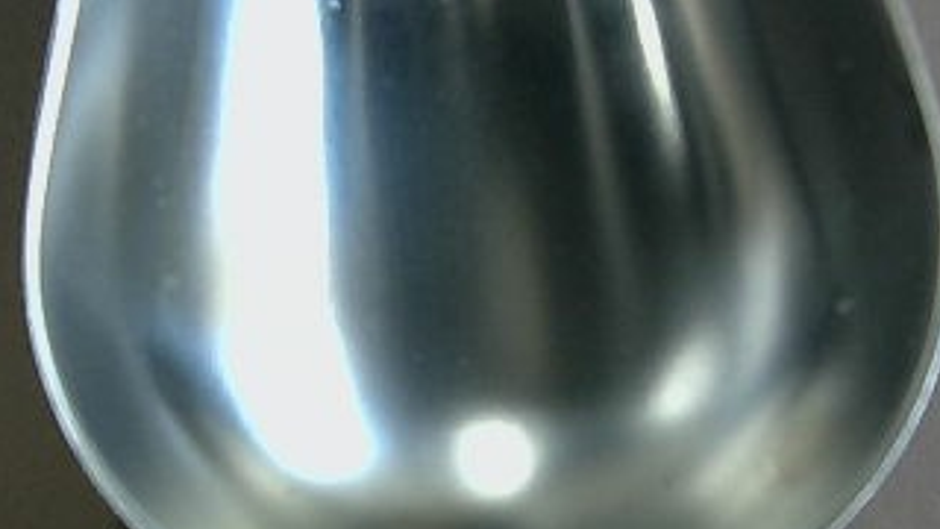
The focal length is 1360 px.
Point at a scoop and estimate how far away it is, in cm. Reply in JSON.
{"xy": [483, 216], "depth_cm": 15.7}
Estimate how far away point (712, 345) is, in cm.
15.2
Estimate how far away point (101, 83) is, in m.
0.153
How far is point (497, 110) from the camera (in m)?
0.160
